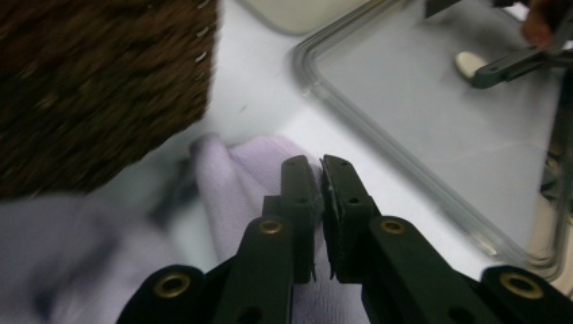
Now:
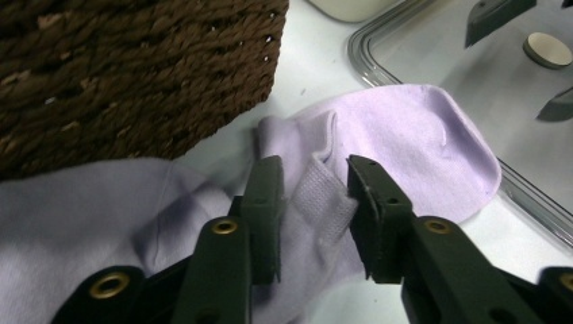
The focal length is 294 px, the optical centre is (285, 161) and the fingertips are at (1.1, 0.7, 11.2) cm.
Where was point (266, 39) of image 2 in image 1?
[197, 58]
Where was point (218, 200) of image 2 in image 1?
[148, 237]
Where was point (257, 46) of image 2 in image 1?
[187, 65]
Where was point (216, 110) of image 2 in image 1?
[142, 135]
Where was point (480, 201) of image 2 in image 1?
[413, 211]
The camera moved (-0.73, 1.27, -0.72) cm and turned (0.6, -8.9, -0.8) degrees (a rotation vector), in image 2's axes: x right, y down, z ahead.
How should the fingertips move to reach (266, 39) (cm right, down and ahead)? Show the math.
Same point in image 1: (197, 58)
Lens distortion: small
Without the rotation = (197, 58) rotated by (-0.6, 8.9, 0.8) degrees = (246, 64)
Disparity in y = 64 - 39 = 25 px
Pixels from centre = 64 - 161 = -97 px
Depth = (focal length * move down - pixels from centre * move ahead) / disparity = (294 * 1.27 - (-97) * (-0.72)) / 25 = (373.38 - 69.84) / 25 = 303.54 / 25 = 12.1 cm
Right of the camera = (x - centre x) * depth / focal length = (266 - 285) * 12.1 / 294 = -0.8 cm
Down from the camera = (y - centre y) * depth / focal length = (39 - 161) * 12.1 / 294 = -5.0 cm
From the fingertips = (right, down, depth) - fingertips = (-0.8, -5.0, 12.1) - (1.1, 0.7, 11.2) = (-1.9, -5.7, 0.9) cm
Is that point where the fingertips would close? no
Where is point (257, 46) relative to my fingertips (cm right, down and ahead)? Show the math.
Same point in image 1: (187, 65)
Lens distortion: small
Without the rotation = (187, 65) rotated by (-0.6, 8.9, 0.8) degrees = (237, 71)
Disparity in y = 71 - 46 = 25 px
Pixels from centre = 71 - 161 = -90 px
Depth = (focal length * move down - pixels from centre * move ahead) / disparity = (294 * 1.27 - (-90) * (-0.72)) / 25 = (373.38 - 64.8) / 25 = 308.58 / 25 = 12.3 cm
Right of the camera = (x - centre x) * depth / focal length = (257 - 285) * 12.3 / 294 = -1.2 cm
Down from the camera = (y - centre y) * depth / focal length = (46 - 161) * 12.3 / 294 = -4.8 cm
From the fingertips = (right, down, depth) - fingertips = (-1.2, -4.8, 12.3) - (1.1, 0.7, 11.2) = (-2.3, -5.5, 1.1) cm
Is that point where the fingertips would close? no
